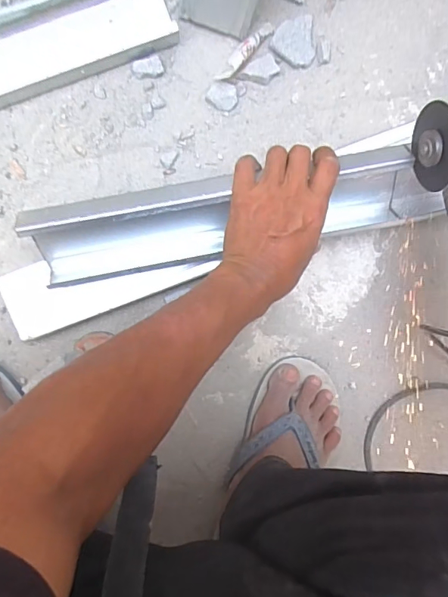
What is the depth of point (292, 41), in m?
0.49
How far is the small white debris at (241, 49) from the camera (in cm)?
48.0
